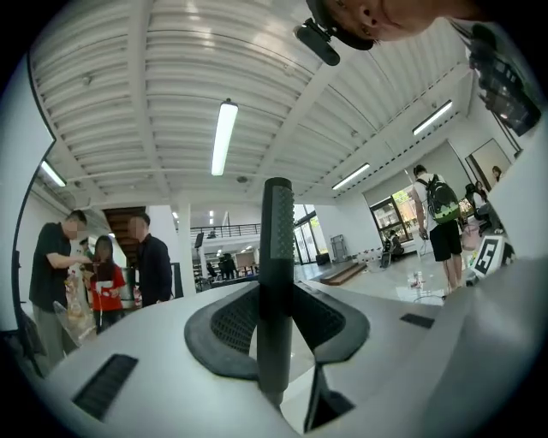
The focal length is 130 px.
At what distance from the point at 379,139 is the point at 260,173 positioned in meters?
2.82

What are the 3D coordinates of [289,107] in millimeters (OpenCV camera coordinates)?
(205, -1561, 1485)

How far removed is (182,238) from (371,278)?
14.808 ft

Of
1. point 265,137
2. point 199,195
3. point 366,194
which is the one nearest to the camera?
point 265,137

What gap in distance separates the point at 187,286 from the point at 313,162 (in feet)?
12.26

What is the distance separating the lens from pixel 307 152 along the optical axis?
2.47 m

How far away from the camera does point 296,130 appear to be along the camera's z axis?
189.9cm

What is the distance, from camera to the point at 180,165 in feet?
6.44

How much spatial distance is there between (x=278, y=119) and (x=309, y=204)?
3.25m

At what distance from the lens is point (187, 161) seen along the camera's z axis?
1935 millimetres

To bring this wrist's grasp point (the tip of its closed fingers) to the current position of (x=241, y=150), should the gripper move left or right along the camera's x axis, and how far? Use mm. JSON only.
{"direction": "left", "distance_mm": 591}

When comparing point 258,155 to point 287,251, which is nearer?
point 287,251

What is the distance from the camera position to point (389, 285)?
1914 millimetres

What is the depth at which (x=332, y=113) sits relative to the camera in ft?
5.34

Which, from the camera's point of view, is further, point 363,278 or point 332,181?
point 332,181

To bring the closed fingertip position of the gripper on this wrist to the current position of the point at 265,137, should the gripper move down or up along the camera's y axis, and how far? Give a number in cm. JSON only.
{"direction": "up", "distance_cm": 138.5}

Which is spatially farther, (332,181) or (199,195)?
(332,181)

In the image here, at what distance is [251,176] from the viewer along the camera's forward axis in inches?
111.69

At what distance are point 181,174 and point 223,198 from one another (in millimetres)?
1112

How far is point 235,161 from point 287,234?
2.56 metres

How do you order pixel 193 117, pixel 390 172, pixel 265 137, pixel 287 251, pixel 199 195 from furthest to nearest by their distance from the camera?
1. pixel 390 172
2. pixel 199 195
3. pixel 265 137
4. pixel 193 117
5. pixel 287 251

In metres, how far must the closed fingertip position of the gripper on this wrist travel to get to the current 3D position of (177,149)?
2.48

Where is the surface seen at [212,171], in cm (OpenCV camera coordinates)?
(-100.8, -76.2, 191.5)

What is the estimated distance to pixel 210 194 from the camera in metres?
2.88

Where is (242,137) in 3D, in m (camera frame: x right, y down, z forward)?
(-0.512, -1.287, 1.825)

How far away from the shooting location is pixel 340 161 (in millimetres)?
2909

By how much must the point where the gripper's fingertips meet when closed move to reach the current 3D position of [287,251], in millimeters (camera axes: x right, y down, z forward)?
(2, -27, -8)
